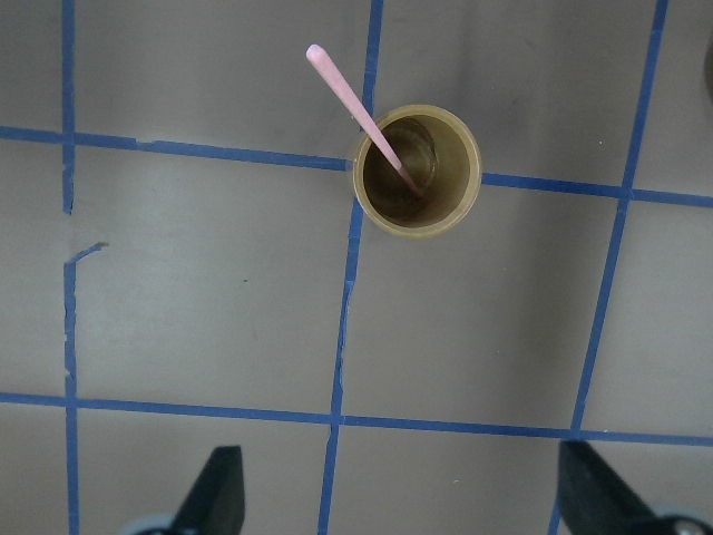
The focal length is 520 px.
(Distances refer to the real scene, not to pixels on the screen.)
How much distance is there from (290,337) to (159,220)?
152mm

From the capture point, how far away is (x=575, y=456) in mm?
135

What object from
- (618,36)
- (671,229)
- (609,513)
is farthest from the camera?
(671,229)

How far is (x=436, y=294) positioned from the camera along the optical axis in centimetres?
46.9

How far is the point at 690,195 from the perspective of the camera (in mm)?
461

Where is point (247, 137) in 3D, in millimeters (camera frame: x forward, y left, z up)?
(430, 92, 108)

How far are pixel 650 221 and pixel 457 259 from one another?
0.177m

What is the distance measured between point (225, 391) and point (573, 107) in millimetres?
396

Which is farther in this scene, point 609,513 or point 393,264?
point 393,264

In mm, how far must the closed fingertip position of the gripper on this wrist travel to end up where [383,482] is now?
378

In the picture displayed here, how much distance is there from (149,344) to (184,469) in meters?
0.128

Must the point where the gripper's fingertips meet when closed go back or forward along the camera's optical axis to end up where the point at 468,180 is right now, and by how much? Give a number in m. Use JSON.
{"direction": "forward", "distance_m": 0.167}

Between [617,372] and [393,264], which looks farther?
[617,372]

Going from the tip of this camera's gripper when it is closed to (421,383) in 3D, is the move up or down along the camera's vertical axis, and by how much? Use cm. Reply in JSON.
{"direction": "down", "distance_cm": 5.2}

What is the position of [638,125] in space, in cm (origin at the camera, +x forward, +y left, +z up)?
(44.5, -24.1, 12.3)

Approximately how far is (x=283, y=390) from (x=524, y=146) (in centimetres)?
30.6

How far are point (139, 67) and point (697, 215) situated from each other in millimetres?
497

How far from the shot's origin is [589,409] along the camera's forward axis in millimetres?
502

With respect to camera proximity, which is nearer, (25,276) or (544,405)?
(25,276)

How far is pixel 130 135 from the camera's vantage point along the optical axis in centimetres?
42.5

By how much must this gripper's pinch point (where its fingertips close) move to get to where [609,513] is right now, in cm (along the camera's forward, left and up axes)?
(-4.5, -4.4, 0.3)

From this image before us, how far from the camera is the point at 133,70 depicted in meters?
0.414

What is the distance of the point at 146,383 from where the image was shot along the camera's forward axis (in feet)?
1.547

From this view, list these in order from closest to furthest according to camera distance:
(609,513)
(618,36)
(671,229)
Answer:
(609,513), (618,36), (671,229)

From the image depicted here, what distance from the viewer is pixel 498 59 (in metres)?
0.427

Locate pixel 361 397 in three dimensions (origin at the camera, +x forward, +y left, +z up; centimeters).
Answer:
(48.6, -0.3, -12.2)

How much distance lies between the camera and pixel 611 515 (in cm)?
11.4
